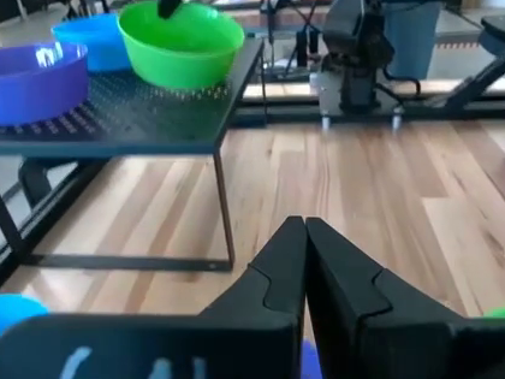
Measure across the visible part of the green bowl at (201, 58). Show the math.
Actual size ≈ 10.1 cm
Edges: (124, 42), (238, 49)
Size in pixels = √((238 - 124)² + (49 - 42)²) = 114 px
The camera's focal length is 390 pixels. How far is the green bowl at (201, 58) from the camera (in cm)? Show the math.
Depth = focal length · actual size / size in pixels = 390 · 10.1 / 114 = 34.6 cm
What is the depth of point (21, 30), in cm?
340.5
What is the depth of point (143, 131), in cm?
29.6
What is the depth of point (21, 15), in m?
3.548
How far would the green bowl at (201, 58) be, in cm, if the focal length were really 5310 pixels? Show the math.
Depth = focal length · actual size / size in pixels = 5310 · 10.1 / 114 = 470.4 cm
